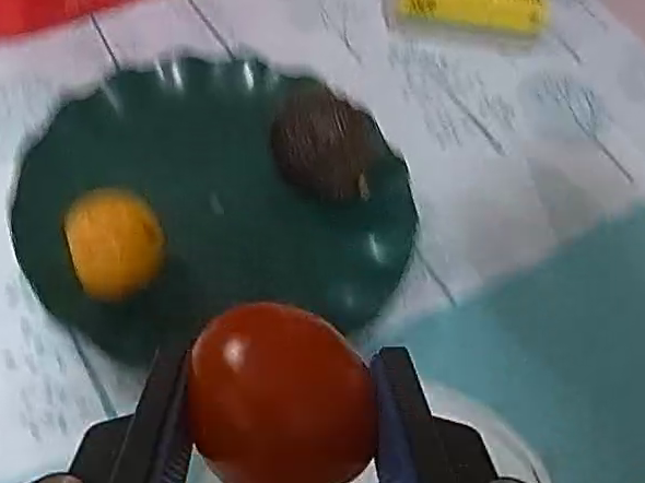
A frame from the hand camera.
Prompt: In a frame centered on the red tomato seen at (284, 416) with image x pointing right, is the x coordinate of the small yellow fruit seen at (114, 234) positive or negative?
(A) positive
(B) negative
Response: B

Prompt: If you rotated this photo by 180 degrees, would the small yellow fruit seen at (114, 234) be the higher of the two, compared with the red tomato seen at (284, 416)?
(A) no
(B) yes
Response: A

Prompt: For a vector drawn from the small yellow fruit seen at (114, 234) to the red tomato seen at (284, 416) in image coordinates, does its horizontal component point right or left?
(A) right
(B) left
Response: A

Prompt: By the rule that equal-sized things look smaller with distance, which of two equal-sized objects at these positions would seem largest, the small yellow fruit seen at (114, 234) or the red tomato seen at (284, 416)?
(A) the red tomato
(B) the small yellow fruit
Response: A

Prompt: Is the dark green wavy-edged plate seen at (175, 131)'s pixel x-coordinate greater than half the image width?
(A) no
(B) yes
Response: A

